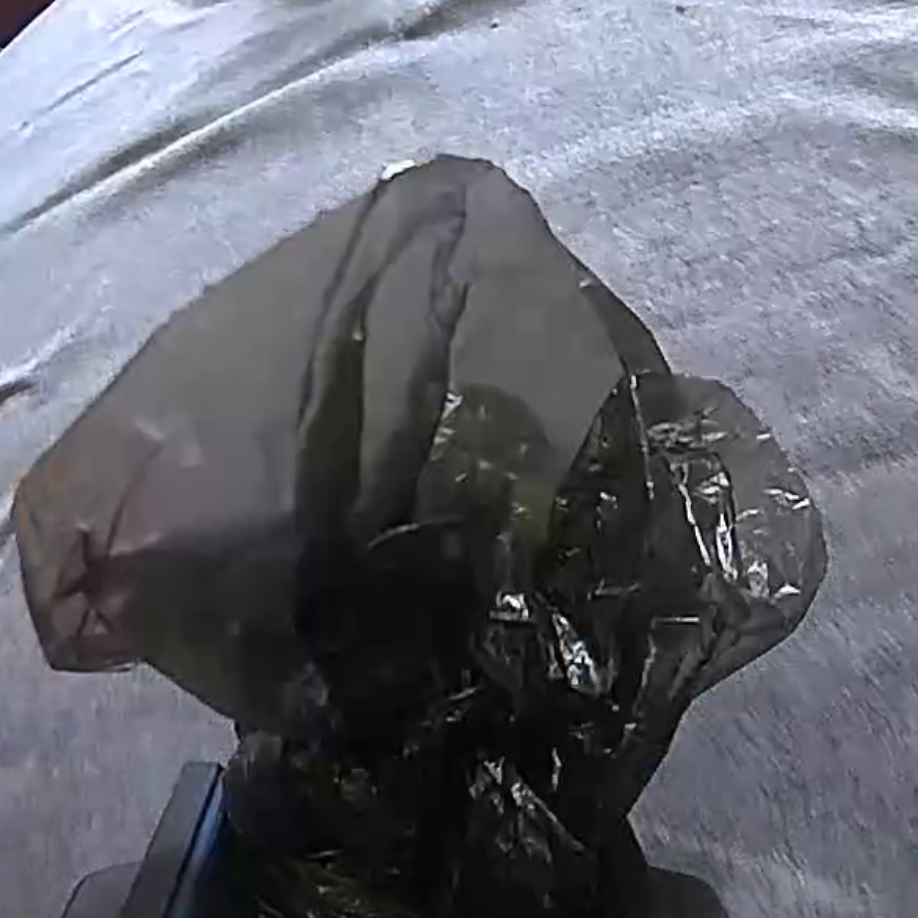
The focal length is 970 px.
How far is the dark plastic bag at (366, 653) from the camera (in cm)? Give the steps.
Real size ≈ 6.6 cm
Edge pixels: (102, 395), (594, 876)
Apparent size = √((594 − 102)² + (876 − 395)²) = 688 px
Depth = focal length × real size ÷ apparent size = 970 × 6.6 ÷ 688 = 9.3 cm
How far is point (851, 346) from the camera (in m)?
0.17
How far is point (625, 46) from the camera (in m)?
0.24
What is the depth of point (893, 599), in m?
0.14
